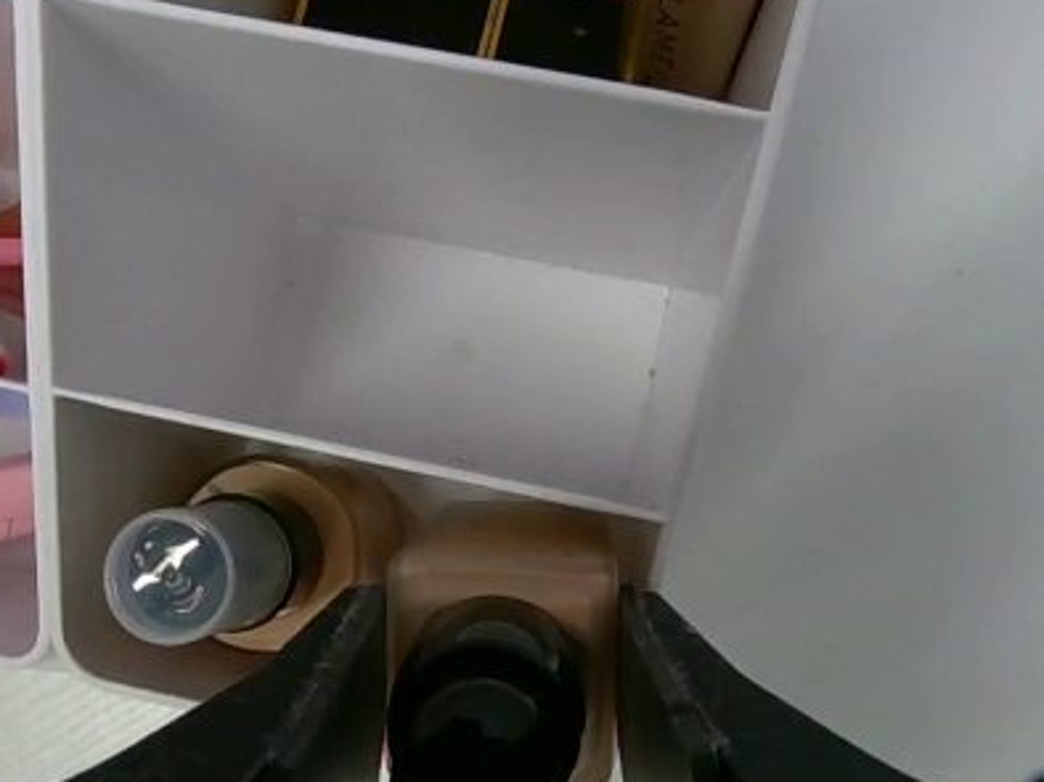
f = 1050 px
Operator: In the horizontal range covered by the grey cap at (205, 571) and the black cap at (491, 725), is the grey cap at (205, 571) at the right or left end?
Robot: left
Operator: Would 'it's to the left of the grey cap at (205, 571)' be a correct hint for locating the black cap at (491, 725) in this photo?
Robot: no
